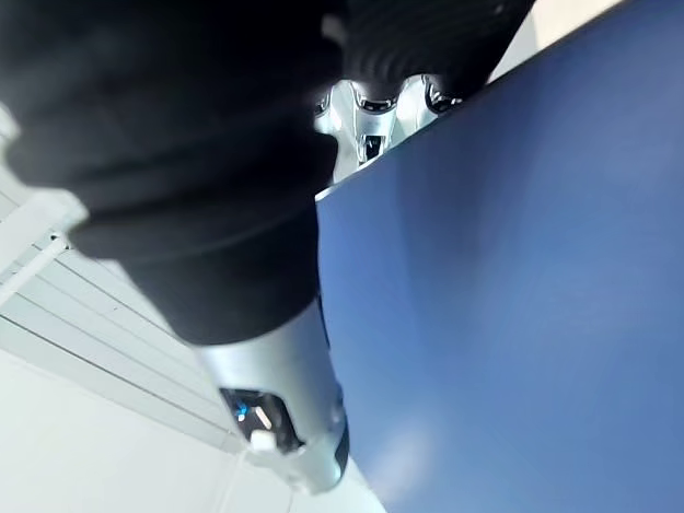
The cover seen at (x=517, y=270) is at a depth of 3.4 inches.
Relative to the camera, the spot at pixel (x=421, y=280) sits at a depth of 4.3 inches.
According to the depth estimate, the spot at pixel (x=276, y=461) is 3.2 inches from the camera.
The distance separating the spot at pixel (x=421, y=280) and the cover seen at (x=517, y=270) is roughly 1.2 inches.
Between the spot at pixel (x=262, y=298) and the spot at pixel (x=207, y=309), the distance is 0.4 inches.
